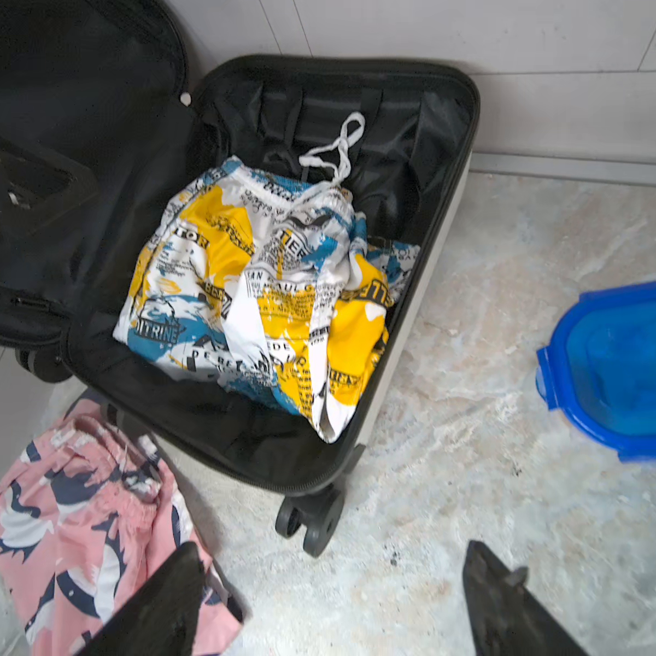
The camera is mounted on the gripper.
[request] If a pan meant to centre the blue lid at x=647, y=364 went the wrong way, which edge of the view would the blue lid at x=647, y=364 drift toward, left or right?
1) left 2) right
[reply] 2) right
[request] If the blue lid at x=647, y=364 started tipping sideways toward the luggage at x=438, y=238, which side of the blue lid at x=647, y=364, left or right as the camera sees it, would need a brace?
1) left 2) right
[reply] 1) left
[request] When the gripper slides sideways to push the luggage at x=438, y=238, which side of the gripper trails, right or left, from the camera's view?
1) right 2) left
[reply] 2) left
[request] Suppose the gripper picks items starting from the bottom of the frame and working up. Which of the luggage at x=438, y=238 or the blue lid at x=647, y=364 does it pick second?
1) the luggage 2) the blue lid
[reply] 1) the luggage
